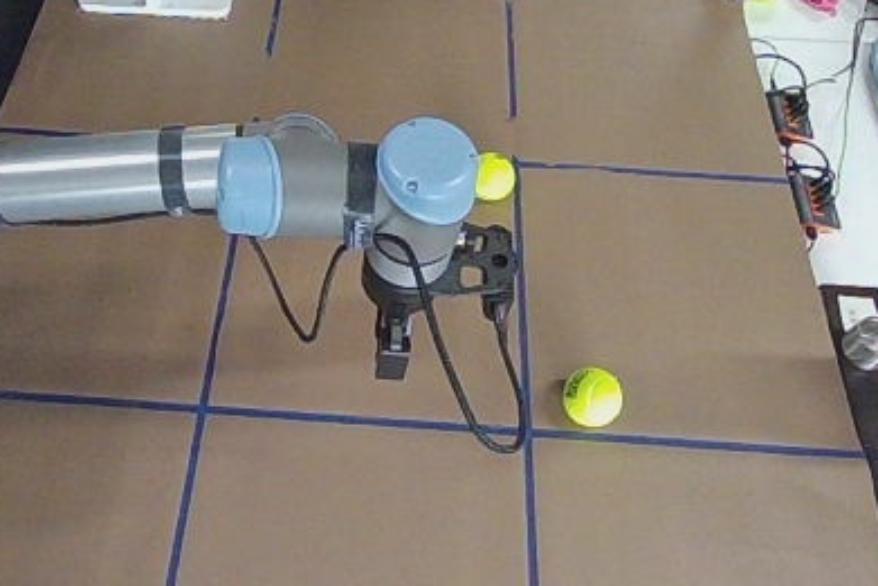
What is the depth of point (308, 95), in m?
1.309
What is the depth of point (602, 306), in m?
1.100
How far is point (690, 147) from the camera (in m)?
1.254
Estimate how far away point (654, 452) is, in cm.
99.3
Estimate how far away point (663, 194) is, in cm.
120.7
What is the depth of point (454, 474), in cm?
97.8
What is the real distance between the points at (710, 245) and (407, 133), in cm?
72.1
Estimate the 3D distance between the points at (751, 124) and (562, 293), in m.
0.438
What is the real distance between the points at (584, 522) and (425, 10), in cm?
84.1
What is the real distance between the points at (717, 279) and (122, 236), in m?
0.821
